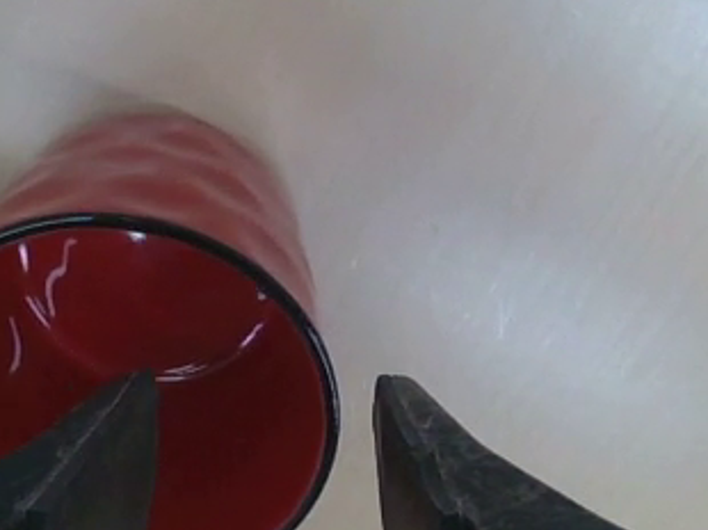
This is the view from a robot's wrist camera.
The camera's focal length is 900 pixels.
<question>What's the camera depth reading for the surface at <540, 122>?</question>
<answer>23.8 cm.</answer>
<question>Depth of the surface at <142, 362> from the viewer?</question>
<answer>25.2 cm.</answer>
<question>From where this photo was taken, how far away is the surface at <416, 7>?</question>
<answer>22.4 cm.</answer>
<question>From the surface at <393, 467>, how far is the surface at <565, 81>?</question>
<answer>13.8 cm.</answer>
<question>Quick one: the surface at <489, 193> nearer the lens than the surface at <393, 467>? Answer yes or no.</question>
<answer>No.</answer>
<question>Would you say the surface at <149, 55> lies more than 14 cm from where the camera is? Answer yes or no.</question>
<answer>Yes.</answer>
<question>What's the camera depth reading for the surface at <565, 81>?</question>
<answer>23.4 cm.</answer>
